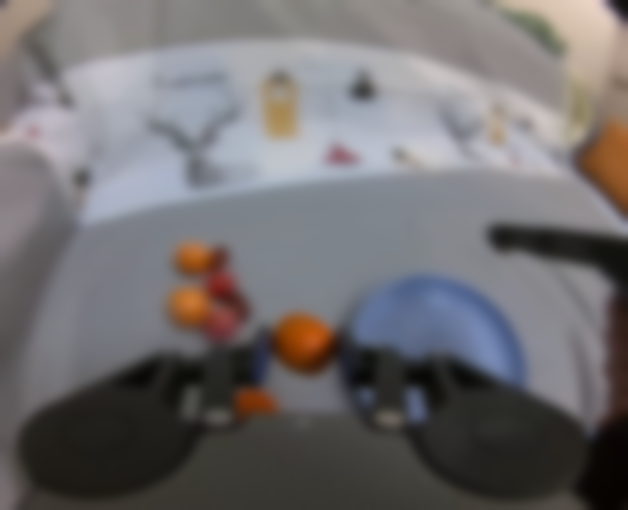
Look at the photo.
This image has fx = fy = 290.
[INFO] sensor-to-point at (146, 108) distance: 0.378 m
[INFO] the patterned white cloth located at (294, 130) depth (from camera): 0.495 m
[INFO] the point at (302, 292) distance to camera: 0.310 m
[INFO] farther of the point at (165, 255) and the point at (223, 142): the point at (223, 142)
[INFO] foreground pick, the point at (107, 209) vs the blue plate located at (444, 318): the blue plate located at (444, 318)
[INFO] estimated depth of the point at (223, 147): 0.460 m
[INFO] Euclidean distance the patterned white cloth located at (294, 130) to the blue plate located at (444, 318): 0.402 m
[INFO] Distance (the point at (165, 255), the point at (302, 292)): 0.169 m
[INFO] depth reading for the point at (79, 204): 0.327 m
